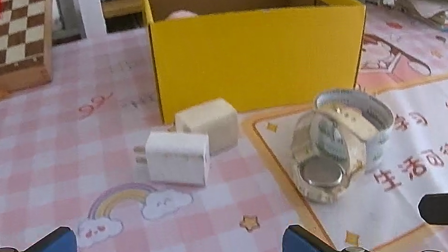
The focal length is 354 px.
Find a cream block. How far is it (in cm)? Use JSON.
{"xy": [208, 123], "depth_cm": 31.8}
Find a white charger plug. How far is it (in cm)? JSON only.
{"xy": [176, 158], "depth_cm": 28.9}
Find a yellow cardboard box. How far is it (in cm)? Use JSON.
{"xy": [255, 55], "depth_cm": 34.5}
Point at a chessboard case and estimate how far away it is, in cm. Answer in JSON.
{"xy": [12, 30], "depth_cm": 48.9}
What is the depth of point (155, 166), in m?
0.301
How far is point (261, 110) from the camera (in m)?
0.390
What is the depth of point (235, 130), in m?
0.337
